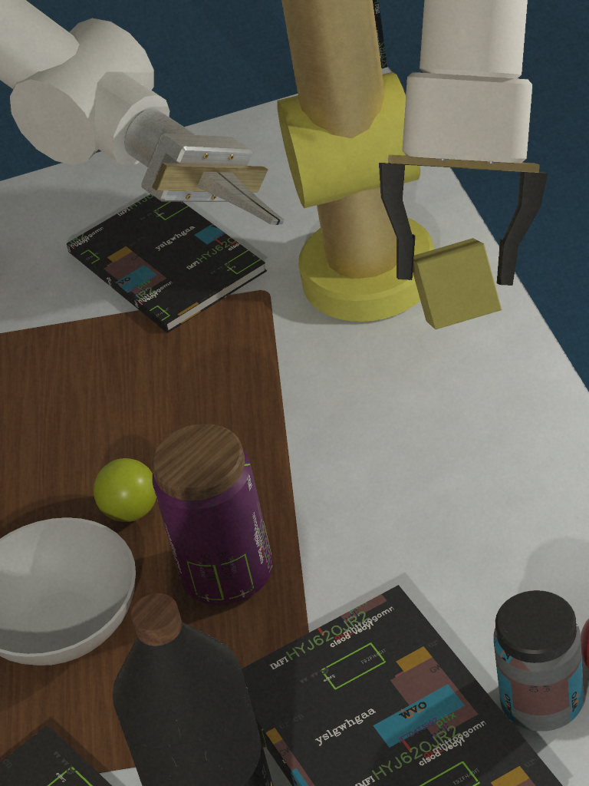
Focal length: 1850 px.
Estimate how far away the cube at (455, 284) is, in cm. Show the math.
Real size ≈ 5.6 cm
Edge pixels: (444, 247), (466, 320)
Size in pixels = sqrt((466 - 444)^2 + (320 - 247)^2) = 76 px
Distance from the camera = focal length * real size / size in pixels = 1850 * 5.6 / 76 = 136.3 cm
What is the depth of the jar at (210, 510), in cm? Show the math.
Real size ≈ 16.0 cm
Edge pixels: (189, 426), (233, 603)
Size in pixels = sqrt((233 - 189)^2 + (603 - 426)^2) = 182 px
Distance from the camera = focal length * real size / size in pixels = 1850 * 16.0 / 182 = 162.6 cm
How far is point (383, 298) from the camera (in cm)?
177.8
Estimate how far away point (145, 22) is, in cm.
384.5
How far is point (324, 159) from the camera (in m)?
1.679
